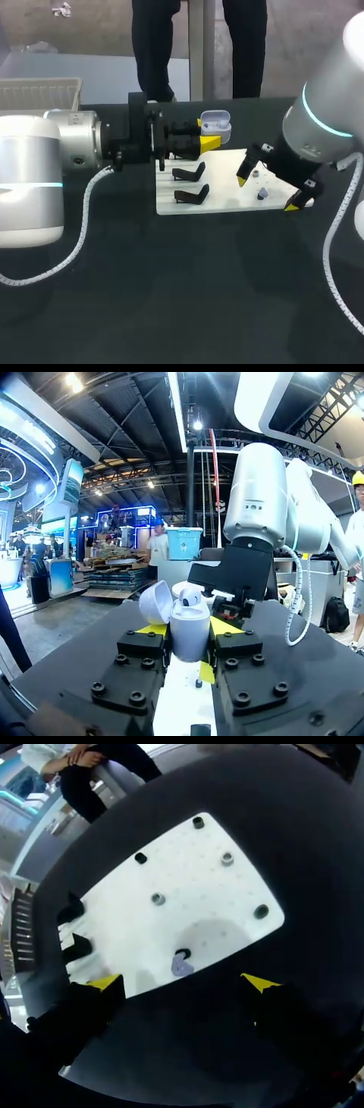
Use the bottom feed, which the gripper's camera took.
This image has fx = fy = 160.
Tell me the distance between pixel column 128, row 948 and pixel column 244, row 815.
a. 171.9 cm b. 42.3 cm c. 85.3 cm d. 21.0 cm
d
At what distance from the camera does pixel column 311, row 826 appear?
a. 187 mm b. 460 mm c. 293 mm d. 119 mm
d
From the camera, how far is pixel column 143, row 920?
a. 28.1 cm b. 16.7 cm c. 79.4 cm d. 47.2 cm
b
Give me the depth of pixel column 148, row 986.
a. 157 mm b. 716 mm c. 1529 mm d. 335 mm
a
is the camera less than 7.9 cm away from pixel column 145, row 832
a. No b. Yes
a
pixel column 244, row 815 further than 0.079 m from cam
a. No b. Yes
b
